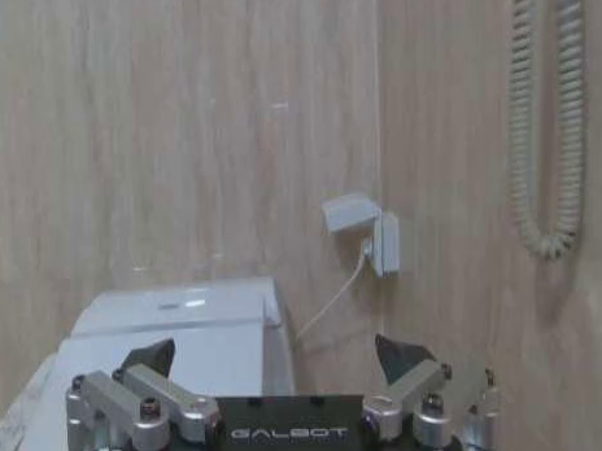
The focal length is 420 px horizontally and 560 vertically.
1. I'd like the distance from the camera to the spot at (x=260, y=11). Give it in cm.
I'd say 90.8 cm.
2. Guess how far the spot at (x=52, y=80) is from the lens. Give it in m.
It's 0.884 m away.
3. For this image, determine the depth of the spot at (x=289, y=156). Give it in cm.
Close to 94.4 cm.
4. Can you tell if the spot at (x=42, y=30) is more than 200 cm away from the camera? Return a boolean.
false
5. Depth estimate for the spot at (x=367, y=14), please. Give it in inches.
Its depth is about 36.2 in.
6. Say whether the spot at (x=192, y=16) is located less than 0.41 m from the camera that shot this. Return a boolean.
false
